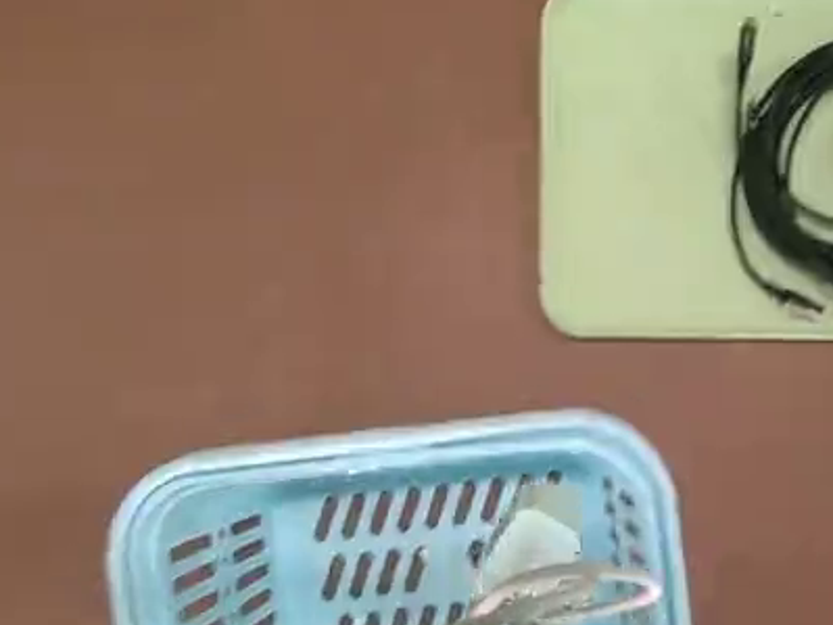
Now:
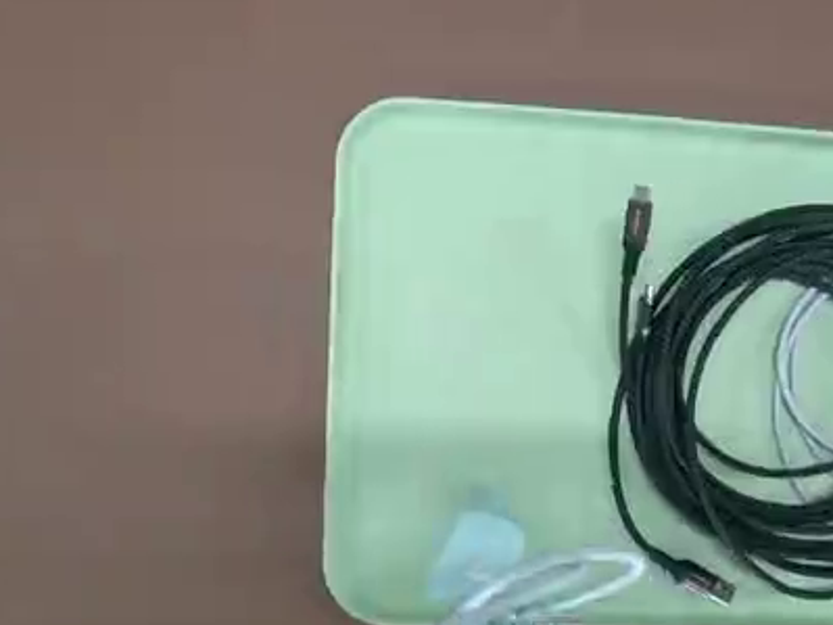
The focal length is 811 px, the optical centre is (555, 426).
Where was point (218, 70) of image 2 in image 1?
out of view
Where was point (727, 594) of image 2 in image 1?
[818, 313]
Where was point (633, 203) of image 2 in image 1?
[744, 28]
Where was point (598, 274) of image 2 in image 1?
[717, 95]
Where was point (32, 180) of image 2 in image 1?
[349, 52]
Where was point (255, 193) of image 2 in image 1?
[489, 50]
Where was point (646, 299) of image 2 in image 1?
[753, 105]
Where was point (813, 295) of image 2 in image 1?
out of view
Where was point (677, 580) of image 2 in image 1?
[781, 304]
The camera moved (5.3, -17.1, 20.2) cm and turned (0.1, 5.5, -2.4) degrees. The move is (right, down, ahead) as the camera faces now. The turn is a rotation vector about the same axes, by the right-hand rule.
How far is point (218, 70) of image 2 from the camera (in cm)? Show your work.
Match in image 1: out of view, so can't triangulate
Depth ≈ 39.4 cm
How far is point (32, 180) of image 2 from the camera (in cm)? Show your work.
Match in image 1: (349, 52)
Lens distortion: small
Without the rotation = (349, 52) rotated by (-0.1, -5.5, 2.4) degrees = (281, 33)
Parallax in x = 281 − 32 = 249 px
Pixels from centre = 281 − 555 = -274 px
Depth = (focal length × move right − pixels from centre × move ahead) ÷ parallax = (811 × 5.3 − (-274) × 20.2) ÷ 249 = (4298.3 − (-5534.8)) ÷ 249 = 9833.1 ÷ 249 = 39.5 cm
